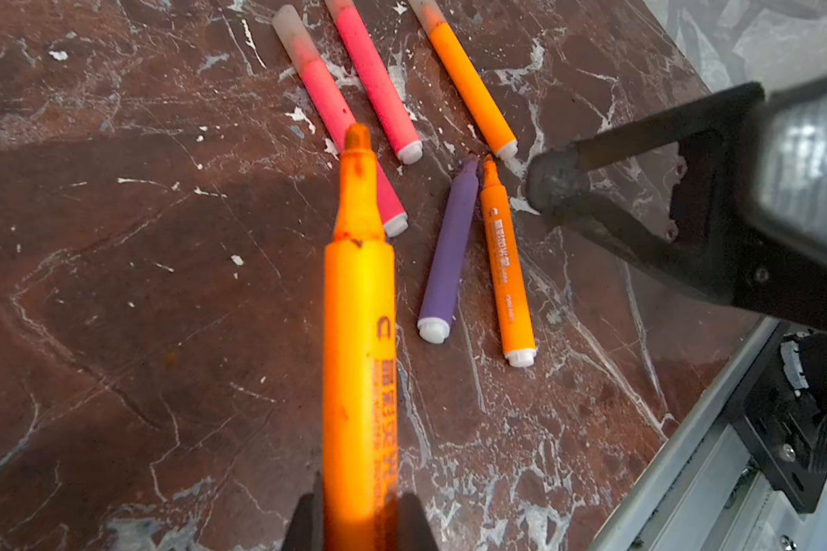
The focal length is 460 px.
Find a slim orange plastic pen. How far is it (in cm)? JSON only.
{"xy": [359, 314], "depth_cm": 9.0}
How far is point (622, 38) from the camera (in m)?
0.47
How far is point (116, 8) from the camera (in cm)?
22.1
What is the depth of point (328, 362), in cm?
9.1
